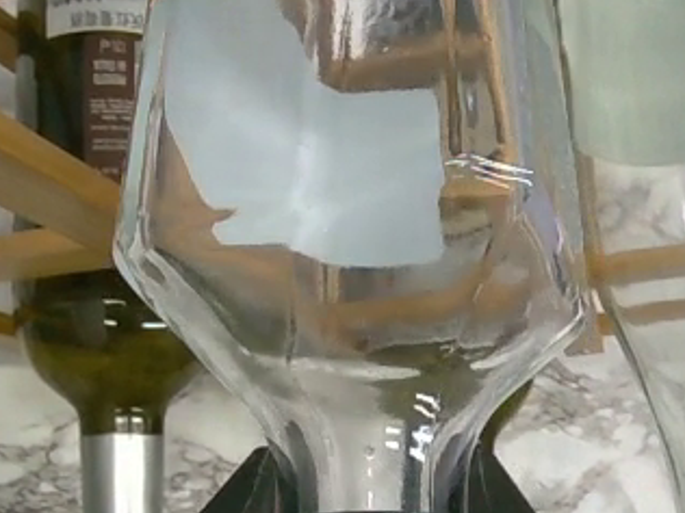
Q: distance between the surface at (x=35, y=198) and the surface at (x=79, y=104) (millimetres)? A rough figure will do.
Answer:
131 mm
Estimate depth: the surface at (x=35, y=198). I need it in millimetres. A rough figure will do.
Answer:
199 mm
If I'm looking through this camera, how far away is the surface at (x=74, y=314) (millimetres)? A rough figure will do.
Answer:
296 mm
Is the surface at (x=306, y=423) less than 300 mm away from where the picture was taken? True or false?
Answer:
True
